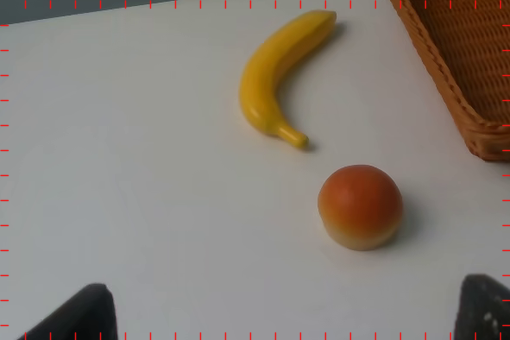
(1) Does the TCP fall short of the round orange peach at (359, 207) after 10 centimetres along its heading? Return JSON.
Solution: {"value": true}
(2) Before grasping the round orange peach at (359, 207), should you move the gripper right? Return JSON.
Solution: {"value": true}
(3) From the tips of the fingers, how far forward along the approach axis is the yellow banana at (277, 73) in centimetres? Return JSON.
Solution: {"value_cm": 39.8}
